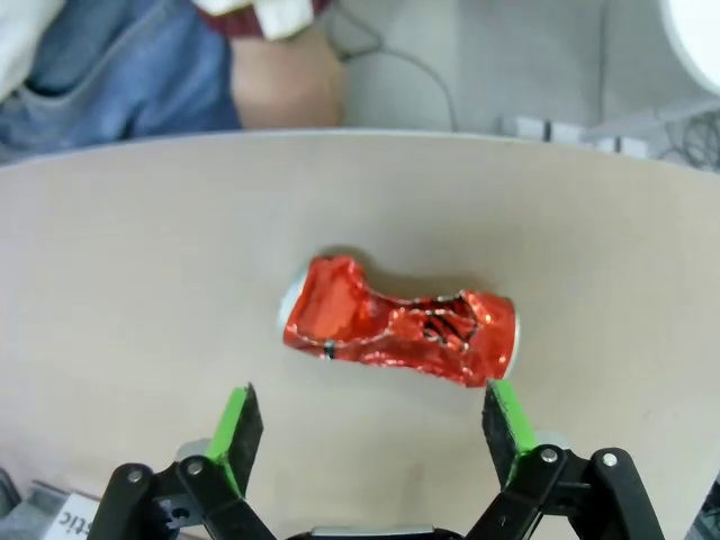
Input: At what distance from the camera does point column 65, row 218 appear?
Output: 10.4in.
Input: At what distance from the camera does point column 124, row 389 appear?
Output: 11.1in.
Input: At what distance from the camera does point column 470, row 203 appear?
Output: 9.2in.
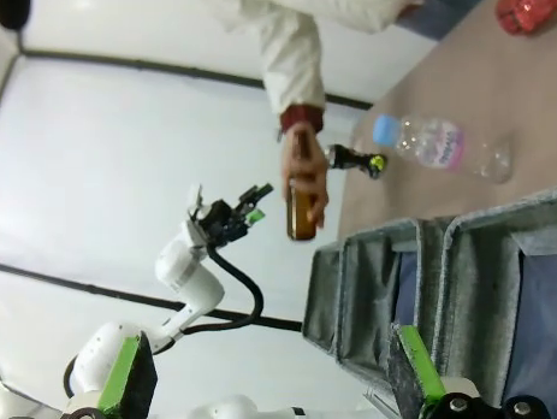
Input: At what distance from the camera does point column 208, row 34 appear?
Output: 59.2in.
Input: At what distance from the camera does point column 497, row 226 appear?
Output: 15.8in.
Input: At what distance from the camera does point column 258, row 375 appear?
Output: 59.7in.
